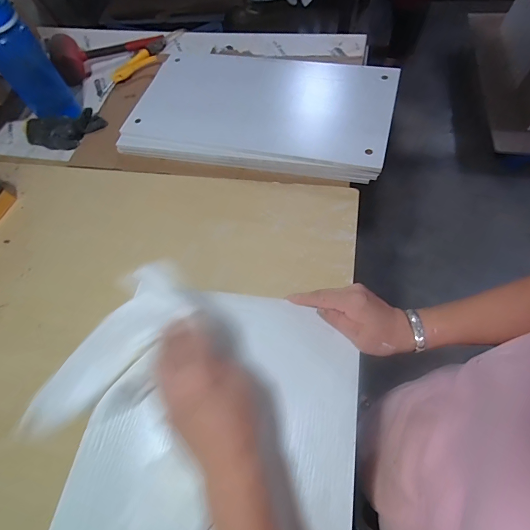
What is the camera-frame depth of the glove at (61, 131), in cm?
77.2
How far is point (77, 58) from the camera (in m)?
0.852
